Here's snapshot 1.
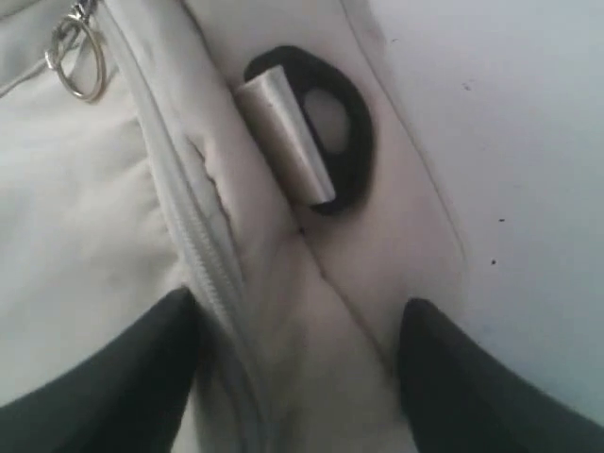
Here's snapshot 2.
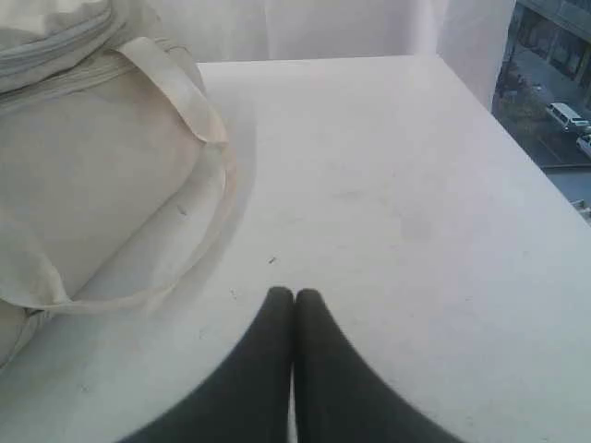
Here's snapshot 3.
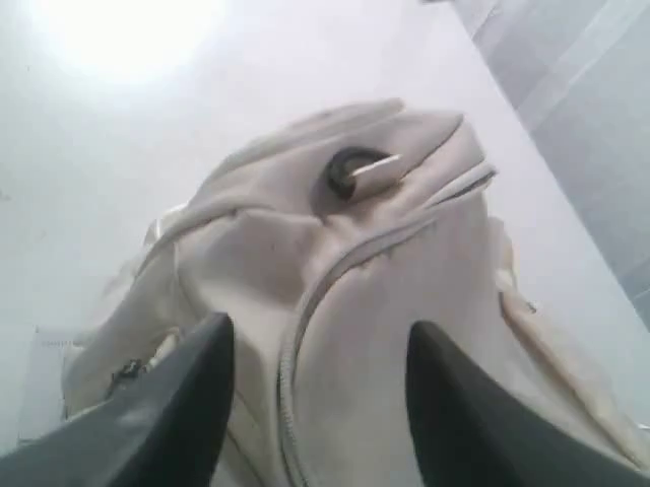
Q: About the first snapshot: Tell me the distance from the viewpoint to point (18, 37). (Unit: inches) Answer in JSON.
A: {"result_in": 7.8}
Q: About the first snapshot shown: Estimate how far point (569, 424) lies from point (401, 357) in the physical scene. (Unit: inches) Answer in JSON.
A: {"result_in": 2.0}
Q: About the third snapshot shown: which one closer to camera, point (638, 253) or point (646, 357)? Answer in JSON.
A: {"result": "point (646, 357)"}
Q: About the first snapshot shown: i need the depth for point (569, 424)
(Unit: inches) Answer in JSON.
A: {"result_in": 2.7}
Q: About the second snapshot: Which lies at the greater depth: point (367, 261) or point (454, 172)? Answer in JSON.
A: {"result": "point (454, 172)"}
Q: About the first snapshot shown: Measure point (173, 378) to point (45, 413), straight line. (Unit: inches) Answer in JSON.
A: {"result_in": 1.5}
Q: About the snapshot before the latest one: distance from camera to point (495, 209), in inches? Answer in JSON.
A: {"result_in": 15.8}
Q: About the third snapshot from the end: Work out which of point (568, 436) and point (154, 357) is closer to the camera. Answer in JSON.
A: {"result": "point (568, 436)"}
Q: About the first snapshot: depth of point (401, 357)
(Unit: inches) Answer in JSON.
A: {"result_in": 4.6}
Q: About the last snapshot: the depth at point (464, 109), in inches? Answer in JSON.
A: {"result_in": 28.0}
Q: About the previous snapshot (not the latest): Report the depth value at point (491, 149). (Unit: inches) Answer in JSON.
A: {"result_in": 18.8}
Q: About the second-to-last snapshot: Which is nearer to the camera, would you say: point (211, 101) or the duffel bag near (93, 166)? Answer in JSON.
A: {"result": "duffel bag near (93, 166)"}
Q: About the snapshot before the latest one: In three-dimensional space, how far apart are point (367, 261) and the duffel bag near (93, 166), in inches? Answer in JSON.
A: {"result_in": 8.5}
